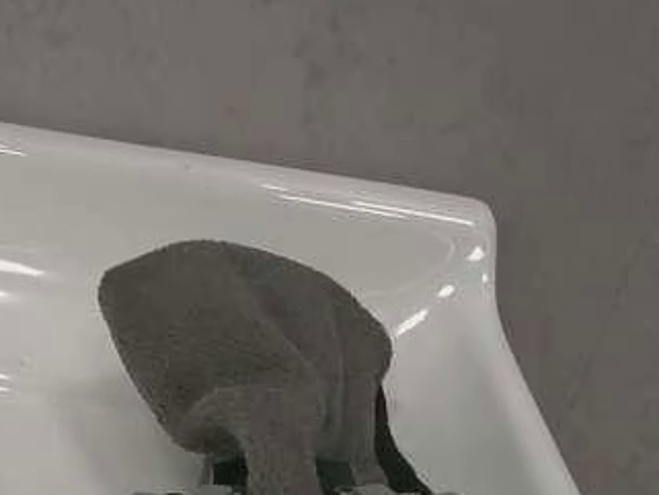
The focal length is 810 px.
depth from camera for the towel near (255, 362)
[cm] A rough figure will do. Just the number.
18

Work out how far the surface at (27, 300) is from the camera's viewpoint. [cm] A rough figure will do. Just the number.
29

If I'm looking through this camera, how far away is the surface at (557, 239)? [cm] A rough figure will do. Just the number.
35

Estimate the distance from the camera to the surface at (48, 87). [cm] A rough figure will do. Just the number.
30

What's the depth of the surface at (645, 389) in this frame? [cm] A rough figure will do. Just the number.
40

Which is nearest the camera out of the surface at (140, 424) and the surface at (608, 58)?
surface at (140, 424)

Report the depth value at the surface at (257, 37). [cm] A rough figure will do. Just the number.
30

Please give distance of the surface at (557, 239) from the towel near (255, 362). [cm] A rough figure will do. Just the number.
21

